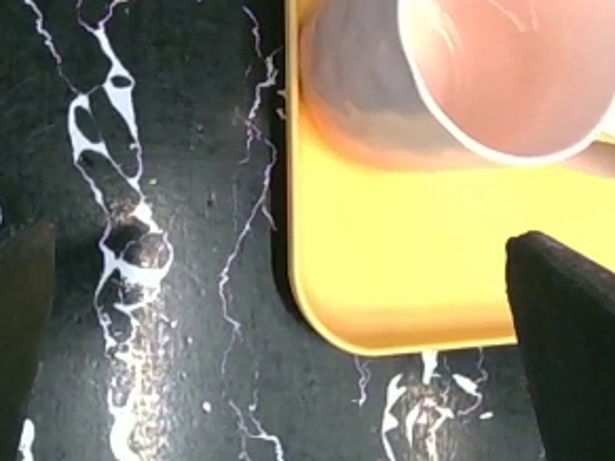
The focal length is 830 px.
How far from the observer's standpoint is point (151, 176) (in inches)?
11.61

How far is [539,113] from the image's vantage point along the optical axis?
280 millimetres

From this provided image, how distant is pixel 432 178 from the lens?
337 millimetres

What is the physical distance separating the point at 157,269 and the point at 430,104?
0.12 metres

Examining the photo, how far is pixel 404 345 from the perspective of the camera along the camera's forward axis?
1.065 ft

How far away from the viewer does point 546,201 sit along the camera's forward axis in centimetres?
36.0

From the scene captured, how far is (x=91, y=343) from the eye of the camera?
0.947ft

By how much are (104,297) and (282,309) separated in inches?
2.62

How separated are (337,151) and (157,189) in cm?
7.1

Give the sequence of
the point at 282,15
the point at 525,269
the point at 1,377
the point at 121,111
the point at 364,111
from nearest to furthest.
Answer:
the point at 1,377 < the point at 525,269 < the point at 364,111 < the point at 121,111 < the point at 282,15

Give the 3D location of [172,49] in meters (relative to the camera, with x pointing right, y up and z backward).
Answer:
(-0.050, 0.066, -0.297)

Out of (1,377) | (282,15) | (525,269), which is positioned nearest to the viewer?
(1,377)

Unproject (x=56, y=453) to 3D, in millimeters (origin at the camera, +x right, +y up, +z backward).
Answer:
(-85, -75, -285)

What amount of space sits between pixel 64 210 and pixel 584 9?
0.623 feet

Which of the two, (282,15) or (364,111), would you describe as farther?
(282,15)

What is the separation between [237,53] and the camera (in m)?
0.31

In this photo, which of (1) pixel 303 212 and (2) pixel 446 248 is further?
(2) pixel 446 248

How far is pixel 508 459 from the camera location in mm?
357

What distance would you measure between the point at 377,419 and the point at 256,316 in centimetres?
6.6

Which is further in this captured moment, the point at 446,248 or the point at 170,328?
the point at 446,248

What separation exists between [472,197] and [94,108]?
15.8cm

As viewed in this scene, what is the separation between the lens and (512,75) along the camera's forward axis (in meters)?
0.30

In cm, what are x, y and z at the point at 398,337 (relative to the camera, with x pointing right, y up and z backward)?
(3.5, -4.1, -32.8)
